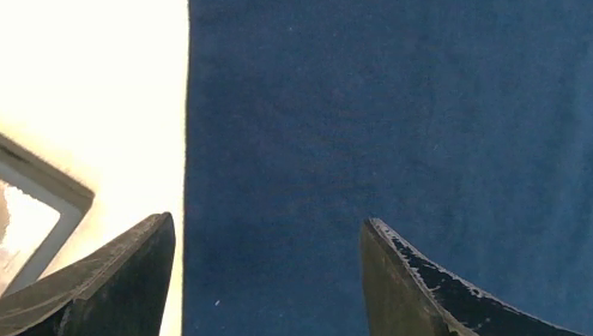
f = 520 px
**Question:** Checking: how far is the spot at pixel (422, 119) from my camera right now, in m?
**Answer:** Around 0.220m.

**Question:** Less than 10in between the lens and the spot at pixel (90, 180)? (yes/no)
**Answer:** Yes.

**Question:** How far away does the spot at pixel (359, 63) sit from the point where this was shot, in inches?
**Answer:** Around 8.2in.

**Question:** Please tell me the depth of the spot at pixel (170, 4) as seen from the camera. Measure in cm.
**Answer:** Around 19.0cm.

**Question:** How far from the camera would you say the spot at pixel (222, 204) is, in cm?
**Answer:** Around 21.5cm.

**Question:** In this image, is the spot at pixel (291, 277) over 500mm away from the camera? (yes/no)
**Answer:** No.

